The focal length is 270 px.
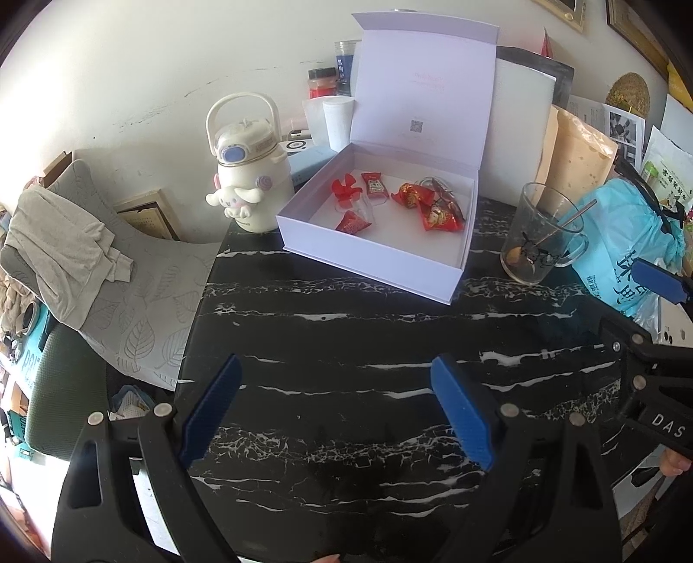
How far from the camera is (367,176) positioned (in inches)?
16.73

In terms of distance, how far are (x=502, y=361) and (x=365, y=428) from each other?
0.158m

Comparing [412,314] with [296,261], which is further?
[296,261]

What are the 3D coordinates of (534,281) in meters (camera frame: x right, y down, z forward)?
(0.252, 0.004, 0.274)

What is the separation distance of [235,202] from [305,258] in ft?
0.377

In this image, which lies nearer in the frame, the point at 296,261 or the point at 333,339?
the point at 333,339

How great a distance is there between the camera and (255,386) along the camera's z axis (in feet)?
0.804

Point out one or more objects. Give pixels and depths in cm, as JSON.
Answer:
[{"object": "black marble table", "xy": [347, 338], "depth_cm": 27.1}, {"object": "white cartoon kettle-shaped bottle", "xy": [249, 182], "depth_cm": 29.2}, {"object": "white gift box", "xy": [367, 260], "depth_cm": 29.3}]

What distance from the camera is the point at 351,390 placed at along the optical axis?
0.237m

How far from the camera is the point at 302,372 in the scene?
25.2 centimetres

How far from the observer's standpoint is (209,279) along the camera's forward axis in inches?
13.20

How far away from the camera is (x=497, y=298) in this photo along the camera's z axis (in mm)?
280

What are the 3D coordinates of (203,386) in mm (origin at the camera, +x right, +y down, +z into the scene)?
(-48, 39, 81)

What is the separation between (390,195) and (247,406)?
0.357 metres

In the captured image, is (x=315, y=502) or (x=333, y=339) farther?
(x=333, y=339)

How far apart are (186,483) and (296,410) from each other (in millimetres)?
201

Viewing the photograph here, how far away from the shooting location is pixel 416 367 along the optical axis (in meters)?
0.244

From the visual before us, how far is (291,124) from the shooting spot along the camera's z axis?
0.538 meters
